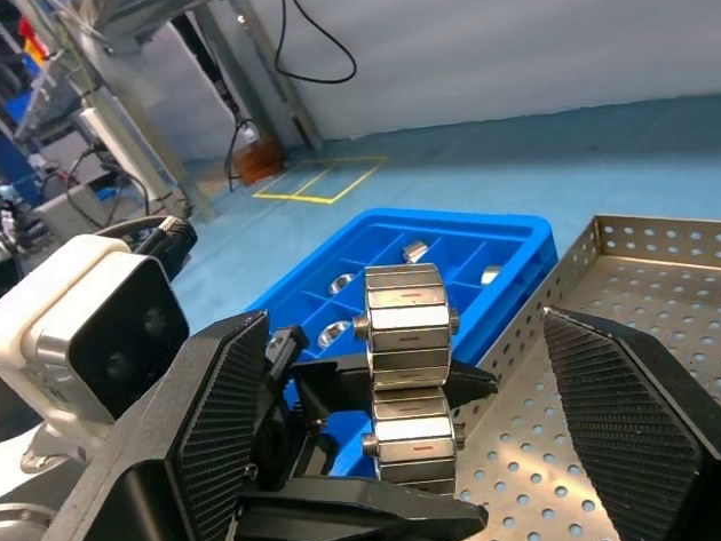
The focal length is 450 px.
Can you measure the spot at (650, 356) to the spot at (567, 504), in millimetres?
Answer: Best guess: 213 millimetres.
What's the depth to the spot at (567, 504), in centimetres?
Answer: 24.3 centimetres, roughly.
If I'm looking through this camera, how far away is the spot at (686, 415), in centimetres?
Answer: About 6.3 centimetres.
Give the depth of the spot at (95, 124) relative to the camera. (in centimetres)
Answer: I'd estimate 87.9 centimetres.
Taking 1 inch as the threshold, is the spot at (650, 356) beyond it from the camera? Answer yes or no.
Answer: Yes
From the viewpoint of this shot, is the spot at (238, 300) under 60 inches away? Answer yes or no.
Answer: Yes
